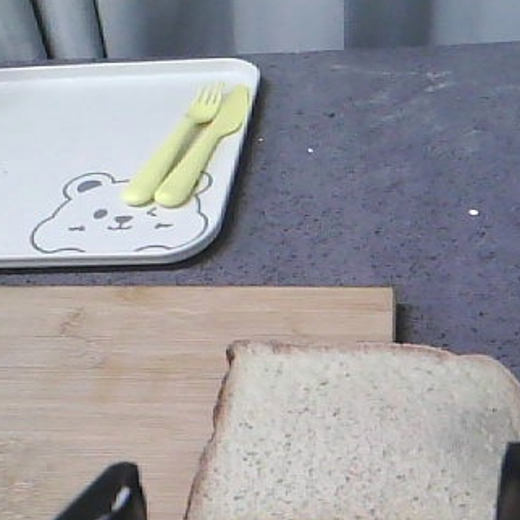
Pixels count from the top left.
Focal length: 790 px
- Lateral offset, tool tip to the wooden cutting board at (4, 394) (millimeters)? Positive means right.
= -156
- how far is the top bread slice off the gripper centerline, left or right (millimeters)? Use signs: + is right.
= +12
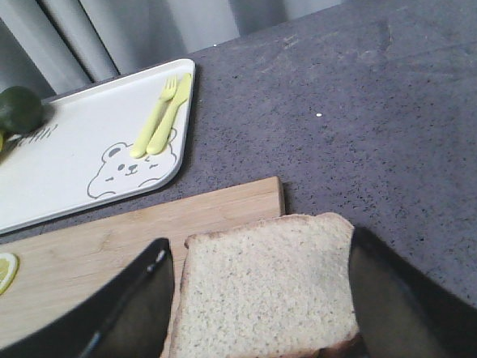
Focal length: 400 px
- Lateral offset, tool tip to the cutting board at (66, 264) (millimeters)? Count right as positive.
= -183
